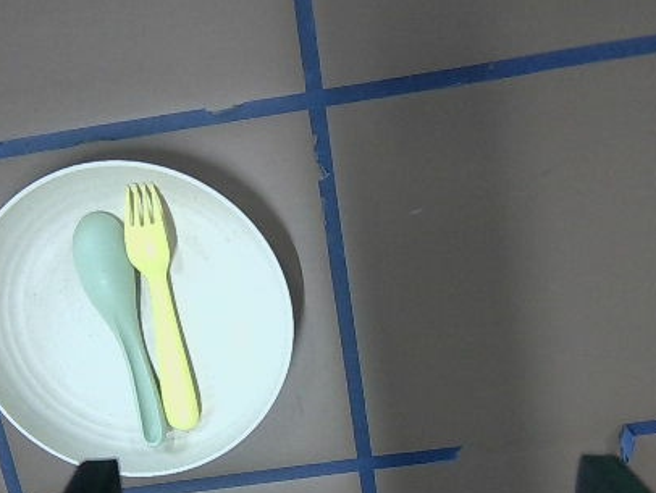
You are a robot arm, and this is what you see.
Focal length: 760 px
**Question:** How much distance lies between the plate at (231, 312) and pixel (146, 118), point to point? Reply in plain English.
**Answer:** The plate at (231, 312) and pixel (146, 118) are 126mm apart.

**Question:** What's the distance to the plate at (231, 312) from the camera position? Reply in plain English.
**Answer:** From where the picture was taken, the plate at (231, 312) is about 463mm away.

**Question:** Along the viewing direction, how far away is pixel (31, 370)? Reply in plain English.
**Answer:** The distance between the lens and pixel (31, 370) is 461mm.

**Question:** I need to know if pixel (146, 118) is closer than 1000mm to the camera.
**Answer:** yes

